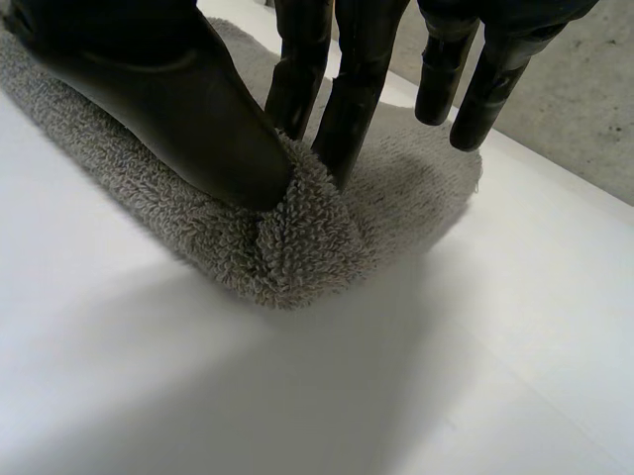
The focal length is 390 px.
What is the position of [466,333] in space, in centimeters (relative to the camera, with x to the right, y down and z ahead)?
(9.6, 6.3, 24.4)

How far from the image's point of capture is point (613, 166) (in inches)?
21.65

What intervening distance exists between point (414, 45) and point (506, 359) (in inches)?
25.46

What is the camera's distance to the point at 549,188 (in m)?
0.46

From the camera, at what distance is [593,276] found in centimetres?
32.4

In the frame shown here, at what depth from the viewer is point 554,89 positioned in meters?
0.58

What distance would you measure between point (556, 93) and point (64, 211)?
65.2 centimetres

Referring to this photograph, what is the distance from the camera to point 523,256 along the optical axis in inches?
12.67

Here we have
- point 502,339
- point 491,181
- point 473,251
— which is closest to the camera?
point 502,339

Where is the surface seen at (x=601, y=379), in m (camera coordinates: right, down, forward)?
(0.178, 0.090, 0.238)

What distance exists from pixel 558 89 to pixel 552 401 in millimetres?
529

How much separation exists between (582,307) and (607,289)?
44 millimetres

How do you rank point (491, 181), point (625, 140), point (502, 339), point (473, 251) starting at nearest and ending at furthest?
point (502, 339) < point (473, 251) < point (491, 181) < point (625, 140)

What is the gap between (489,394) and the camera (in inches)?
8.44

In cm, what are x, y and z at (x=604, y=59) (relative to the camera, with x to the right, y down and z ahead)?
(40.4, -24.2, 53.6)

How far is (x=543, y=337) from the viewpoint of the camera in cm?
25.7

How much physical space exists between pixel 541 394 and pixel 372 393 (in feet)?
0.34

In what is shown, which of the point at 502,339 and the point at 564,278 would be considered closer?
the point at 502,339

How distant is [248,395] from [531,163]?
52.2 centimetres

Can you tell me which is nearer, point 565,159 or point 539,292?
point 539,292

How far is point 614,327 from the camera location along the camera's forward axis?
0.28m

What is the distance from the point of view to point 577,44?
553 millimetres
